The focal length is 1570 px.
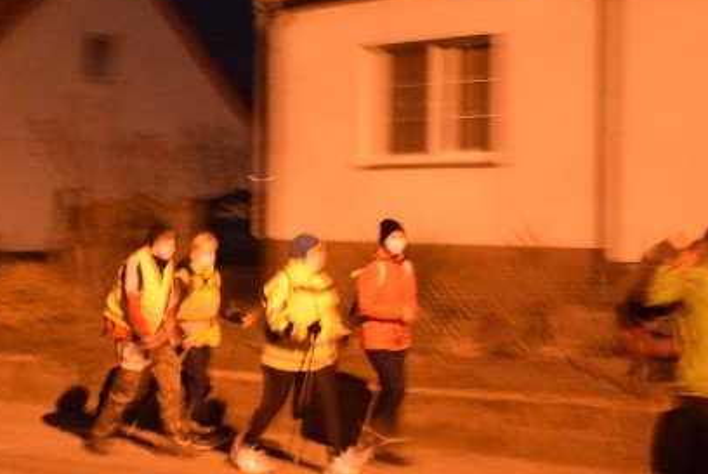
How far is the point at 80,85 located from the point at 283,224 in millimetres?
12516

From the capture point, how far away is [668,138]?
49.2 feet

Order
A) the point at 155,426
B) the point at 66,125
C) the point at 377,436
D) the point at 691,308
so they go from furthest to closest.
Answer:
the point at 66,125 → the point at 155,426 → the point at 377,436 → the point at 691,308

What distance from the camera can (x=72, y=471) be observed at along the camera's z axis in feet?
38.4

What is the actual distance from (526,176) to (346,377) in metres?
4.08

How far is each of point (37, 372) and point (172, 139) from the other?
15030 millimetres

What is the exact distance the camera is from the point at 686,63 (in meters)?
14.9

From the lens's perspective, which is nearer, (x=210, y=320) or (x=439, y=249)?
(x=210, y=320)

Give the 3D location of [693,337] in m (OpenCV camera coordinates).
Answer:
(1.57, 0.47, 7.50)

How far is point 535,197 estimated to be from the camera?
16.0m

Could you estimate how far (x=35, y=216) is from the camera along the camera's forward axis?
28512 mm

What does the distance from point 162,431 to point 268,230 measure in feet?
18.1

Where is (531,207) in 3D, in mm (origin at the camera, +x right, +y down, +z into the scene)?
(1782, -298, 16044)

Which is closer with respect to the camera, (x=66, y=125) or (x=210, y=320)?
(x=210, y=320)

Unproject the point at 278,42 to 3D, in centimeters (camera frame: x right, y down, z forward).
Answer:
(-87, -224, 1810)

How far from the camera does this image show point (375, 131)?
17501 mm

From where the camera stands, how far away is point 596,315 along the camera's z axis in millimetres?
13719

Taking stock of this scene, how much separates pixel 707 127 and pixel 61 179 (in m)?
15.4

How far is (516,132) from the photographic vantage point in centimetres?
1616

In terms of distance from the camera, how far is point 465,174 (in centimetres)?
1653

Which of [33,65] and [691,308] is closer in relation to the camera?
[691,308]

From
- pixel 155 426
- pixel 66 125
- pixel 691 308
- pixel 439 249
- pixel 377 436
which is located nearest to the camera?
pixel 691 308

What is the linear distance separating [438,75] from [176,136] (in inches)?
551
